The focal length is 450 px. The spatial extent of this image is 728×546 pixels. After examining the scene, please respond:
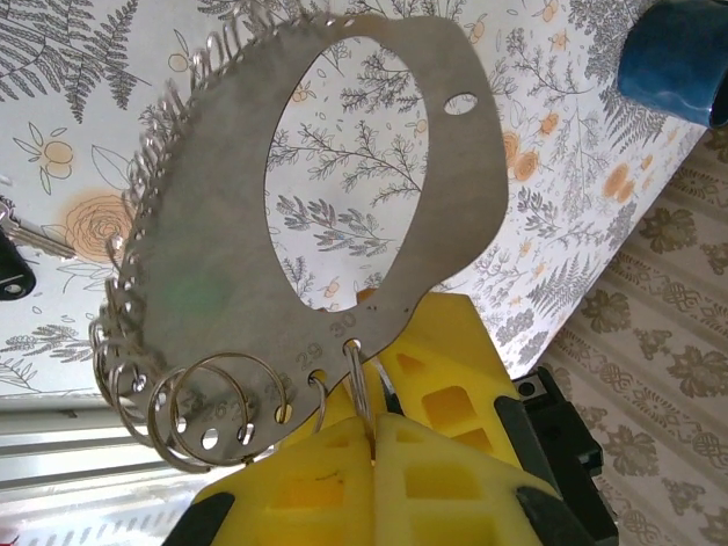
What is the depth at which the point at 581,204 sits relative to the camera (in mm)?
490

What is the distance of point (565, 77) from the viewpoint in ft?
1.19

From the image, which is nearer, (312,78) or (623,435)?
(312,78)

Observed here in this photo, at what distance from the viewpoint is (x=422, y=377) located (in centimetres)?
11.1

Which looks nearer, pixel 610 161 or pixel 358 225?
pixel 358 225

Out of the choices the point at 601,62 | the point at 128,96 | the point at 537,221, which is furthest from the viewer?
the point at 537,221

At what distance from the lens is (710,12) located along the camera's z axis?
34.0cm

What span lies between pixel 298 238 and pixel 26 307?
0.15 meters

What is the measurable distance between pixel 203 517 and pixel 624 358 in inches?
27.47

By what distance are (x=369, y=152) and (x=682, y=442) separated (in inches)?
22.38

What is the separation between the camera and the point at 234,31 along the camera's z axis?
20.7cm

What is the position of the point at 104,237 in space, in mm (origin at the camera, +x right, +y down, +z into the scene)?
(-134, -19, 232)

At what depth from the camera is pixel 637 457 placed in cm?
59.9

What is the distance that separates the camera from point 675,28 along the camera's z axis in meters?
0.35

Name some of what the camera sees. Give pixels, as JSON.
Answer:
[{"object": "keyring", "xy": [211, 248]}]

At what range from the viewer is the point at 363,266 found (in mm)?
350

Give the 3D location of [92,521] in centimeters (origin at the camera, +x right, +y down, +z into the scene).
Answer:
(-20.4, 18.7, 33.7)

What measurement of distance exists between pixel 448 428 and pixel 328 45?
20.5cm
